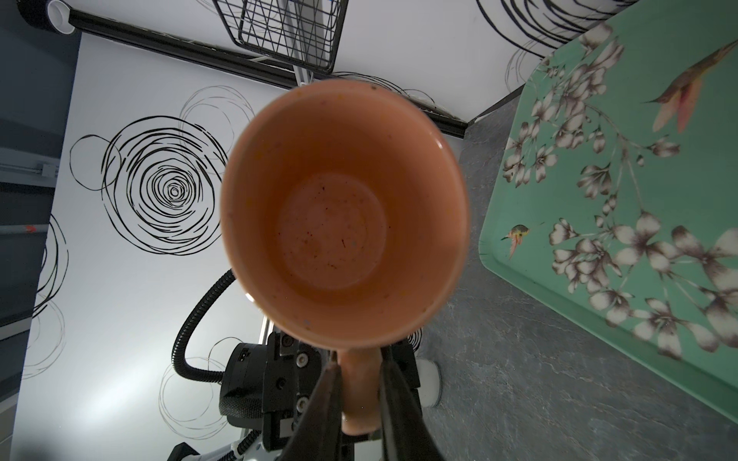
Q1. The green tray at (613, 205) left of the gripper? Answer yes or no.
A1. No.

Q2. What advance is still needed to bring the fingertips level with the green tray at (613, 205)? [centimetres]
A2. 18.2

